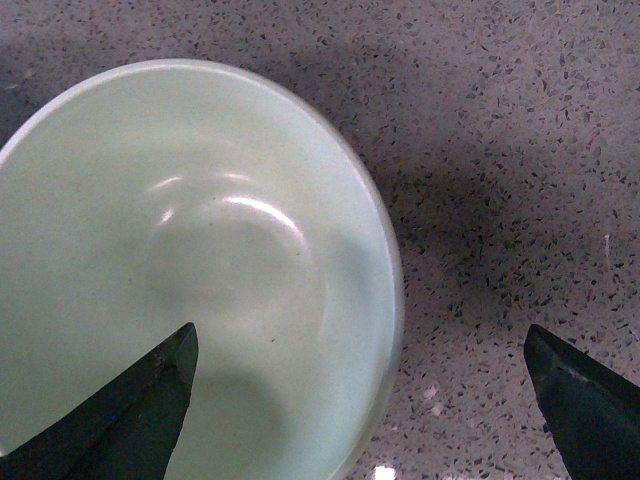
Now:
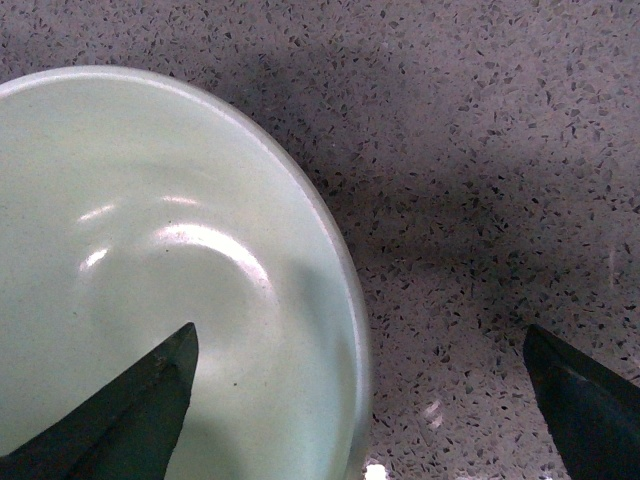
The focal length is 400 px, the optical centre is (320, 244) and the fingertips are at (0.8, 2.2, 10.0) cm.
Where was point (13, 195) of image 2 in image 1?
[84, 174]
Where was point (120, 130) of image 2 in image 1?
[179, 116]
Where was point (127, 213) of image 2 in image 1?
[180, 189]
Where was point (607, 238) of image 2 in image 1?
[597, 205]
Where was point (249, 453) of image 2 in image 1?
[288, 398]
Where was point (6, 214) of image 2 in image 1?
[79, 190]
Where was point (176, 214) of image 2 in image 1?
[226, 189]
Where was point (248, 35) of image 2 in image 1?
[280, 36]
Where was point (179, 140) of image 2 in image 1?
[233, 123]
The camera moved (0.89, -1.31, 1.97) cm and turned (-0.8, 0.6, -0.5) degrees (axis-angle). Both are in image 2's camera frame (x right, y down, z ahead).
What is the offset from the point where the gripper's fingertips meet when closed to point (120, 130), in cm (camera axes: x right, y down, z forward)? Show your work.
Match in image 1: (179, 116)
Lens distortion: small
With the camera's turn undone = (179, 116) rotated by (0.8, -0.6, 0.5) degrees = (175, 108)
Parallax in x = 175 - 120 = 55 px
Pixels from centre = 175 - 320 = -145 px
Depth = (focal length * move right - pixels from centre * move ahead) / parallax = (400 * 0.89 - (-145) * 1.97) / 55 = (356 - (-285.65)) / 55 = 641.65 / 55 = 11.7 cm
Right of the camera = (x - centre x) * depth / focal length = (120 - 320) * 11.7 / 400 = -5.8 cm
Down from the camera = (y - centre y) * depth / focal length = (130 - 244) * 11.7 / 400 = -3.3 cm
From the fingertips = (right, down, depth) - fingertips = (-5.8, -3.3, 11.7) - (0.8, 2.2, 10.0) = (-6.6, -5.5, 1.7) cm
Between the fingers? no
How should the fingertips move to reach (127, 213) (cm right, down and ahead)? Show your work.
Match in image 1: (180, 189)
Lens distortion: small
With the camera's turn undone = (180, 189) rotated by (0.8, -0.6, 0.5) degrees = (176, 182)
Parallax in x = 176 - 127 = 49 px
Pixels from centre = 176 - 320 = -144 px
Depth = (focal length * move right - pixels from centre * move ahead) / parallax = (400 * 0.89 - (-144) * 1.97) / 49 = (356 - (-283.68)) / 49 = 639.68 / 49 = 13.1 cm
Right of the camera = (x - centre x) * depth / focal length = (127 - 320) * 13.1 / 400 = -6.3 cm
Down from the camera = (y - centre y) * depth / focal length = (213 - 244) * 13.1 / 400 = -1.0 cm
From the fingertips = (right, down, depth) - fingertips = (-6.3, -1.0, 13.1) - (0.8, 2.2, 10.0) = (-7.1, -3.2, 3.1) cm
Between the fingers? no
